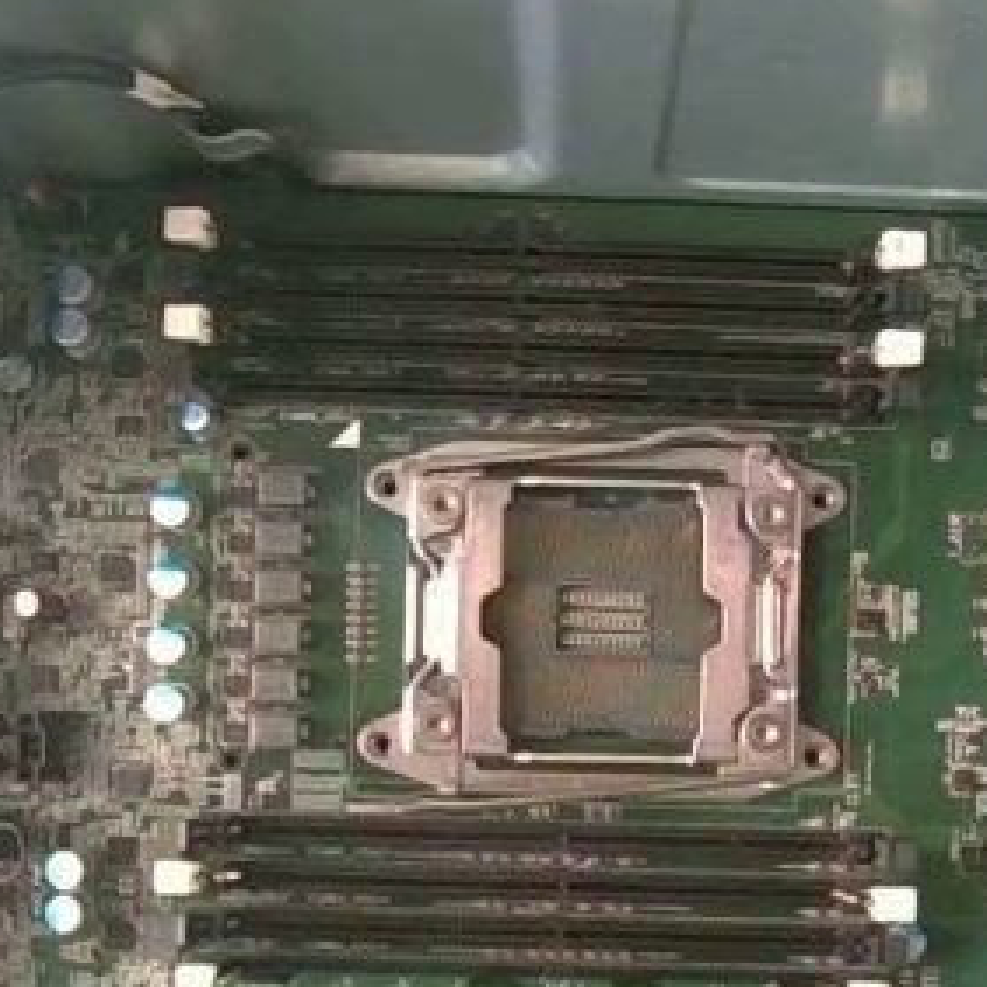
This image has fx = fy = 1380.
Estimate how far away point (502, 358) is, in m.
0.301
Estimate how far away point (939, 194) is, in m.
0.295
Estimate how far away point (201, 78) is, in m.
0.256
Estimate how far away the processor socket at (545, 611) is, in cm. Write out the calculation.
True size ~ 8.5 cm
Edge pixels: (408, 607), (800, 620)
Size in the image = sqrt((800 - 408)**2 + (620 - 607)**2) = 392 px
Depth = focal length * true size / size in the image = 1380 * 8.5 / 392 = 29.9 cm
